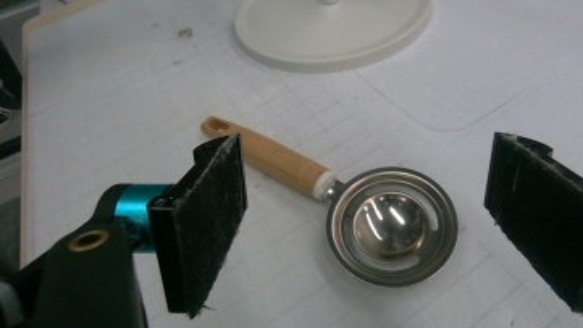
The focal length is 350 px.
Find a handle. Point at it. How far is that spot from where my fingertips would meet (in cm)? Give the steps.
Where the fingertips would meet: pixel (357, 168), depth: about 11.2 cm
Handle: pixel (270, 157), depth: about 23.1 cm
Forward = object depth - fingertip depth = 23.1 - 11.2 = 11.9 cm
Right of the fingertips: about -4.7 cm
Down from the fingertips: about 0.2 cm
Total distance = sqrt(forward^2 + right^2 + down^2) = sqrt(11.9^2 + (-4.7)^2 + 0.2^2) = 12.8 cm
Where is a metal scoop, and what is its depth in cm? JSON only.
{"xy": [393, 220], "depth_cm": 19.7}
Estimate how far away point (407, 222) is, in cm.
19.6
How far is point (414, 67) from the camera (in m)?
0.297
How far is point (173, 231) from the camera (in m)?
0.066
